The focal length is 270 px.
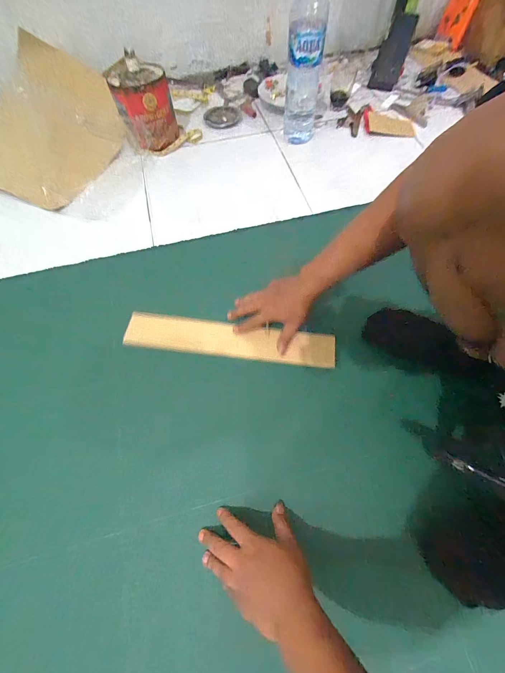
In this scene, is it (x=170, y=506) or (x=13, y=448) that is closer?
(x=13, y=448)

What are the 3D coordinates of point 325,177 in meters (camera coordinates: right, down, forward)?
(0.237, -0.512, 0.876)

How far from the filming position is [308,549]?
0.395 meters

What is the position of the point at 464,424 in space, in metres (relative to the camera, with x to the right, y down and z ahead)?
(0.337, 0.140, 0.432)

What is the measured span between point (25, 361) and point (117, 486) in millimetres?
320

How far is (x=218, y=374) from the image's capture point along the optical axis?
703 mm

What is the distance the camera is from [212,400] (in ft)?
2.234

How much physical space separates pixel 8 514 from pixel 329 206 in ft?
3.794

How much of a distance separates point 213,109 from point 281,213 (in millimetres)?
386

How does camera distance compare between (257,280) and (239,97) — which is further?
(239,97)

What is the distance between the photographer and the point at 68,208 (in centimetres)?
64.6

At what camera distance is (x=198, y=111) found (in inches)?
33.03

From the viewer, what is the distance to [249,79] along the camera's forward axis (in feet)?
3.053

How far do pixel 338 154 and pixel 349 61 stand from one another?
0.606 m

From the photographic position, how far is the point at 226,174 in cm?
88.9

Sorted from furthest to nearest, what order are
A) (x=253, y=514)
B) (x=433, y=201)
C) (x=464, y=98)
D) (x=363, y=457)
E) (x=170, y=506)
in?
(x=464, y=98) → (x=170, y=506) → (x=363, y=457) → (x=253, y=514) → (x=433, y=201)

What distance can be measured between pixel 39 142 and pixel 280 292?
3.118 ft

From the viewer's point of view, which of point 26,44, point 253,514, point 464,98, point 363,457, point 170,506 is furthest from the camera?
point 464,98

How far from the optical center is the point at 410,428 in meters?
0.461

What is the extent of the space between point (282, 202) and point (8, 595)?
119.9 centimetres

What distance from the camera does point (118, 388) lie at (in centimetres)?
63.0

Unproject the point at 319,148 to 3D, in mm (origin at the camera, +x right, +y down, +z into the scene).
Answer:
(198, -561, 809)
